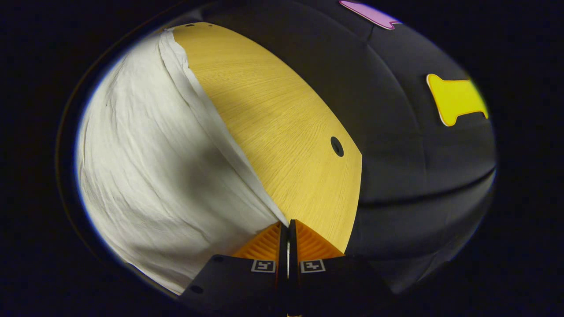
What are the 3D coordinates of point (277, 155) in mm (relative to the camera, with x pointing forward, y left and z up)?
(182, 7, 9)

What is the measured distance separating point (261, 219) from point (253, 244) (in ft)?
0.13

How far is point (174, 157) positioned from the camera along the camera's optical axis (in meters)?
0.09

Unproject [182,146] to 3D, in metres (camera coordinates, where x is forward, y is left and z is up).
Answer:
(0.101, 0.088, 0.015)

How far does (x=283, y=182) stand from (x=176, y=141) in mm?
129

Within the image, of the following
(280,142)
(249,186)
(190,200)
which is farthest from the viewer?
(280,142)

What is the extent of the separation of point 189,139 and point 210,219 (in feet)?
0.27

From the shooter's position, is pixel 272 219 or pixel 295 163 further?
pixel 295 163

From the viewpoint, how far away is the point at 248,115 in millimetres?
172

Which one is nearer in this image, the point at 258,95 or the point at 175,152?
the point at 175,152

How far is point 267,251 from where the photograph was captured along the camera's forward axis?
8.1cm

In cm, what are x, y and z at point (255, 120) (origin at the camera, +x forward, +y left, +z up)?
(17.7, 3.6, 6.3)

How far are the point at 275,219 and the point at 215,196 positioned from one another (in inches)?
2.67

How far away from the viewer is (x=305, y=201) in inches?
7.24

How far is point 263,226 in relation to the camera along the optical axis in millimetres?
126

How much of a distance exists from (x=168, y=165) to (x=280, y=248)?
0.12 m

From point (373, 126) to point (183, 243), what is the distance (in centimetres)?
53.8

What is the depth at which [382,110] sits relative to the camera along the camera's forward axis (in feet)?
1.09

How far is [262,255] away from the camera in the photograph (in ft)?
0.25

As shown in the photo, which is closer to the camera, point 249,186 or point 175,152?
point 175,152

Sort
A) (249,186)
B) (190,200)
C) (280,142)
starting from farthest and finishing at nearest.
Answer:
(280,142) > (249,186) > (190,200)

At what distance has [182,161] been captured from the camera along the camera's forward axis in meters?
0.10

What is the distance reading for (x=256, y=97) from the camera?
0.20 meters
